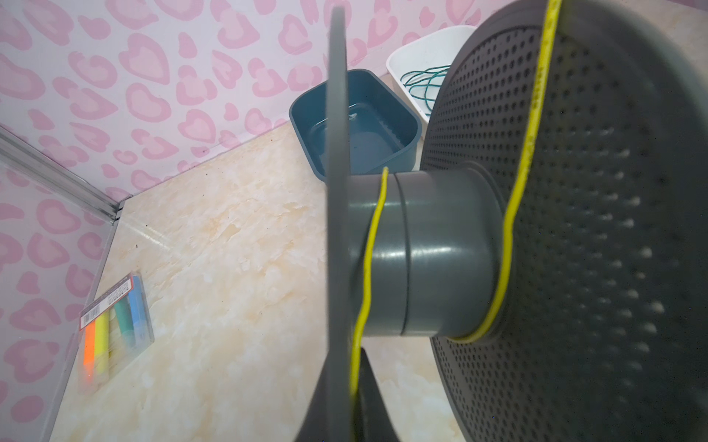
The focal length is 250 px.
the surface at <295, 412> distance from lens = 0.261 m.
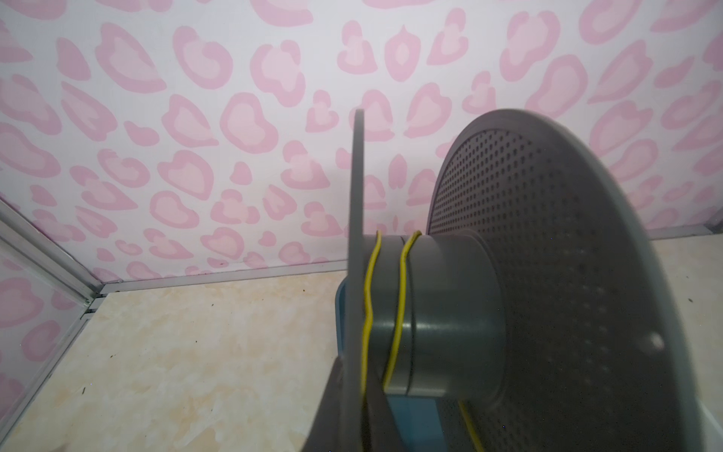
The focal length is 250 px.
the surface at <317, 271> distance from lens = 0.474 m.
